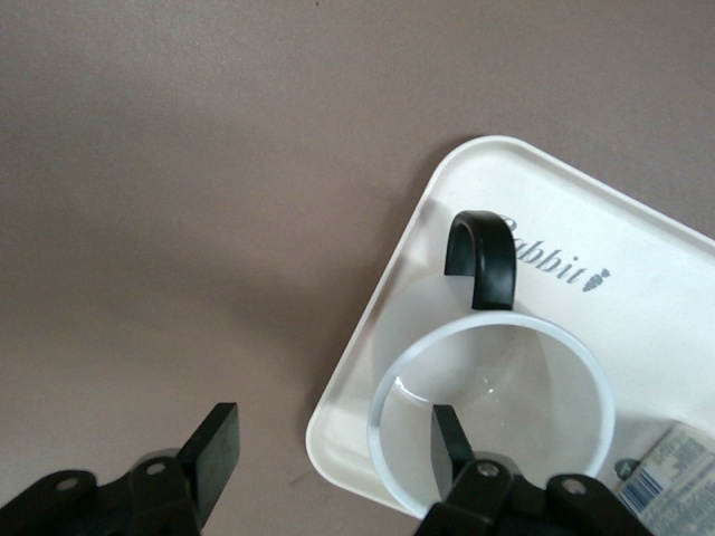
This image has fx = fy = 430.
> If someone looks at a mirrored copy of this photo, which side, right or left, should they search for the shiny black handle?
Left.
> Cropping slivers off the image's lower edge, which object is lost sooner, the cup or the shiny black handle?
The cup.
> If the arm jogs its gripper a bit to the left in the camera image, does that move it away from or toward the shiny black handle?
Away from.
